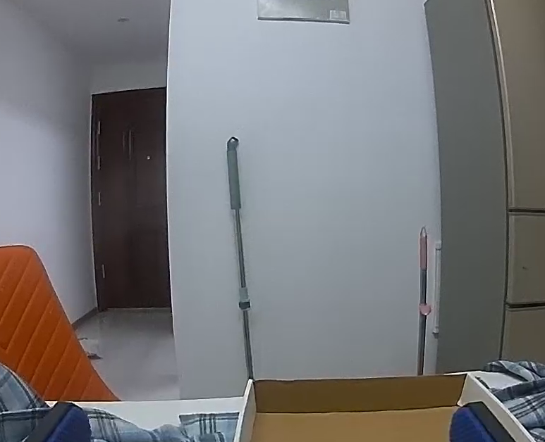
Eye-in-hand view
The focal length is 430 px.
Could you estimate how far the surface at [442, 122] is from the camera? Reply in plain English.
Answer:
In this image, the depth of the surface at [442, 122] is roughly 1.42 meters.
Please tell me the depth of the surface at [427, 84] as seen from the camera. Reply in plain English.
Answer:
In this image, the depth of the surface at [427, 84] is roughly 1.48 meters.
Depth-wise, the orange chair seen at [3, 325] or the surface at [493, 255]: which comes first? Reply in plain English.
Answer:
For the orange chair seen at [3, 325] versus the surface at [493, 255], closer to the camera is the orange chair seen at [3, 325].
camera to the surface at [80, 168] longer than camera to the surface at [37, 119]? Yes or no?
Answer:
yes
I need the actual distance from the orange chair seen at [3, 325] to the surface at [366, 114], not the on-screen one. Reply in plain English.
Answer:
The 3D distance between the orange chair seen at [3, 325] and the surface at [366, 114] comes to 1.28 meters.
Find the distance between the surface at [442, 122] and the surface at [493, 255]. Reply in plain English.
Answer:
Measured in 3D, the distance from the surface at [442, 122] to the surface at [493, 255] is 0.55 meters.
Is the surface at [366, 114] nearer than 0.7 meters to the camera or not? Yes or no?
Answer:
no
